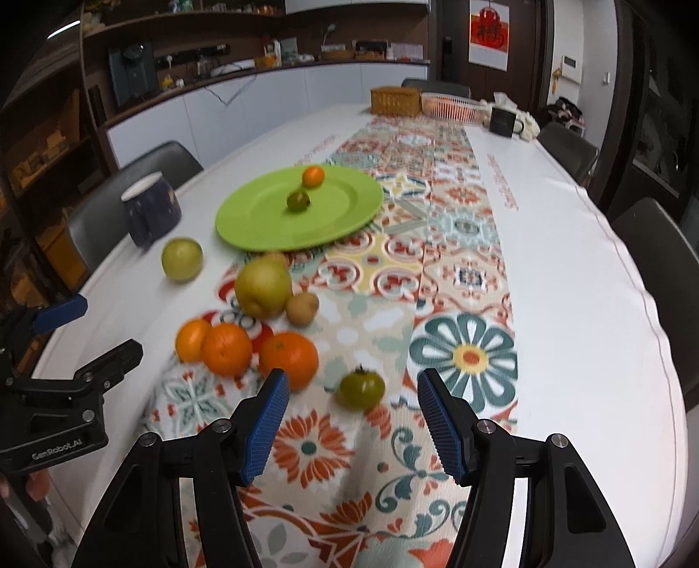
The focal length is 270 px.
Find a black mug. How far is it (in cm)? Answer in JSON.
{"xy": [503, 119], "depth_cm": 61.6}
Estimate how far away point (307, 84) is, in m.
1.506
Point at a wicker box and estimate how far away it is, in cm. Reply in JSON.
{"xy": [394, 101], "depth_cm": 70.8}
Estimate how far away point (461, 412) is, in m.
0.081
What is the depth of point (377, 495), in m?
0.134
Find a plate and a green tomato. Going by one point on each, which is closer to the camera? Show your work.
Plate: pixel (253, 219), depth ≈ 32.0 cm
Green tomato: pixel (360, 391), depth ≈ 15.9 cm
Compare the depths: 15.9 < 32.0
Answer: green tomato
